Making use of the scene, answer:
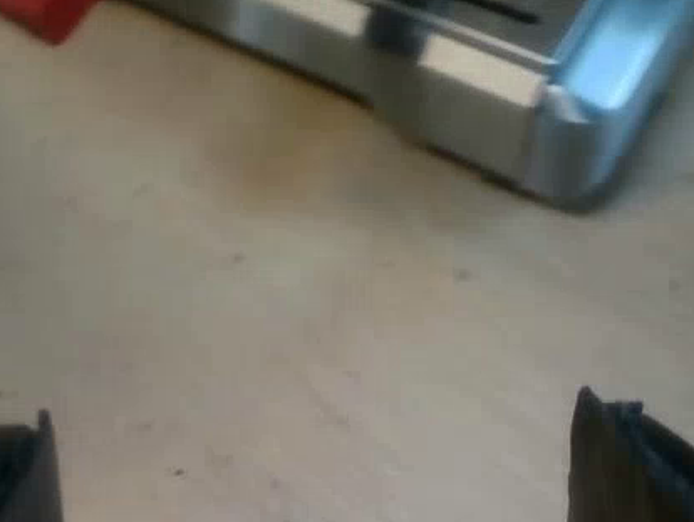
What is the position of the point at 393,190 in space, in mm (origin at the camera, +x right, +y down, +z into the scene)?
(18, -27, 395)

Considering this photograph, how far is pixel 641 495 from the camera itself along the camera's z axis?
10.0 centimetres

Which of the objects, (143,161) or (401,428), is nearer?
(401,428)

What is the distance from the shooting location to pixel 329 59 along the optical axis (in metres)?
0.39

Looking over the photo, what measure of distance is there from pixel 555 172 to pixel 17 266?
214 millimetres

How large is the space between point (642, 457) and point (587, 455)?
0.01 m

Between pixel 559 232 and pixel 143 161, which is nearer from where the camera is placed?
pixel 559 232

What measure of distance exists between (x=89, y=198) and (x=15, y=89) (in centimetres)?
7.2

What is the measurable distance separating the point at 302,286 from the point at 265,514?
86 mm

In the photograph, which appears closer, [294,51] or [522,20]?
[522,20]

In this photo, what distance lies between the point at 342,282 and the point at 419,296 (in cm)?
3.0

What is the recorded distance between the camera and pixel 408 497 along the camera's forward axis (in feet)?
1.12

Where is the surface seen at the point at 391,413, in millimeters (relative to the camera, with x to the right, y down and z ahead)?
(15, 53, 356)

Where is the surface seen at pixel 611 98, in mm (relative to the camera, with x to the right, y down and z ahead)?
(85, -52, 335)

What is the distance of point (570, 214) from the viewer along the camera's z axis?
0.38 m

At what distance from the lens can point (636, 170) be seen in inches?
15.00

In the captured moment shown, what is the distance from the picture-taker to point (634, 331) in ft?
1.16

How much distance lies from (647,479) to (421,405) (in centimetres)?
25.9

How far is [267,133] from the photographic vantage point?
1.368ft

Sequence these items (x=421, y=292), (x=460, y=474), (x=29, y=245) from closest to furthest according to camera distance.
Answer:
1. (x=460, y=474)
2. (x=421, y=292)
3. (x=29, y=245)

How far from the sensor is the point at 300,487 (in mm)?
350

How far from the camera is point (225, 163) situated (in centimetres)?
41.4

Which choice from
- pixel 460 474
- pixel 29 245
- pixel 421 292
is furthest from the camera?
pixel 29 245
